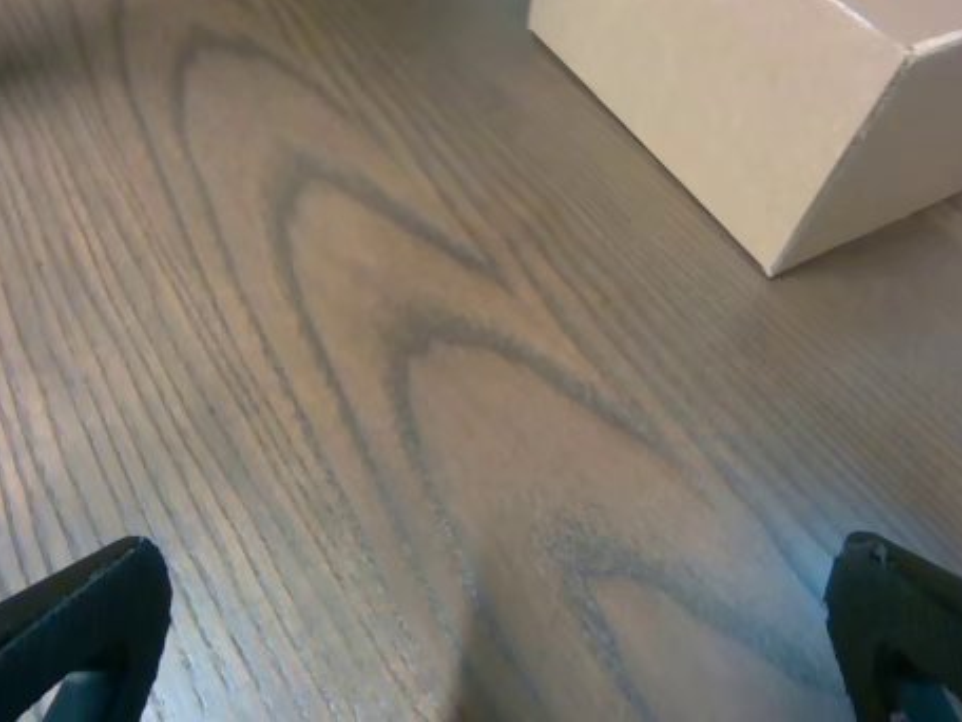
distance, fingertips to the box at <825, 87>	204 millimetres
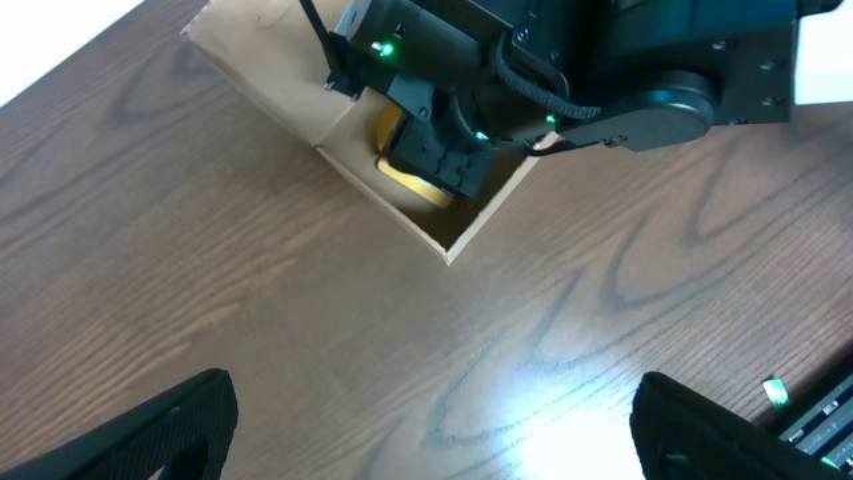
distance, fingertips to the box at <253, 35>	381 millimetres
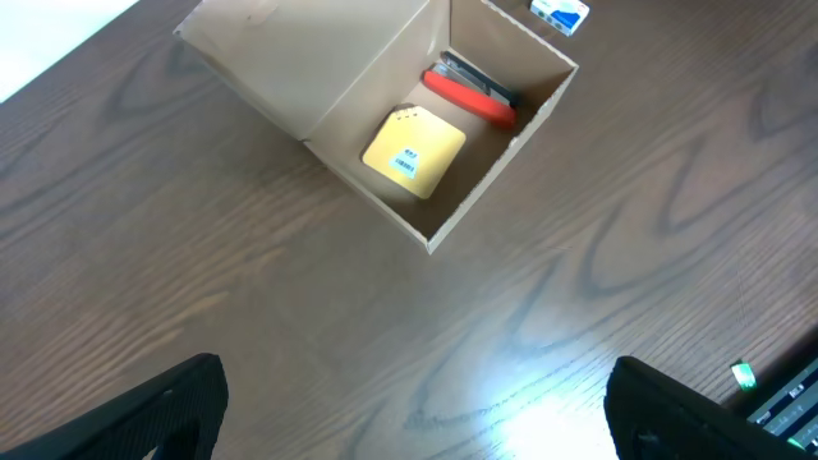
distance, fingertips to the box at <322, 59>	327 millimetres
